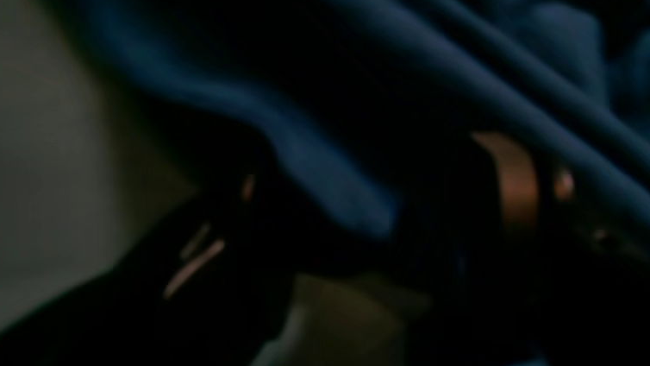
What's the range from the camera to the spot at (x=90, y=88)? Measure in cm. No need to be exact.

11 centimeters.

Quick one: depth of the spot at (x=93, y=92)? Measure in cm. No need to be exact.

11 centimeters.

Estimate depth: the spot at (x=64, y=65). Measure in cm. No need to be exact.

11 centimeters.

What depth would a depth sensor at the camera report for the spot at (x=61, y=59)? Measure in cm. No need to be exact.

11 centimeters.

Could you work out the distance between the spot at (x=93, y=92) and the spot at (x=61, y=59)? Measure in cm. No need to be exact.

1 centimeter.

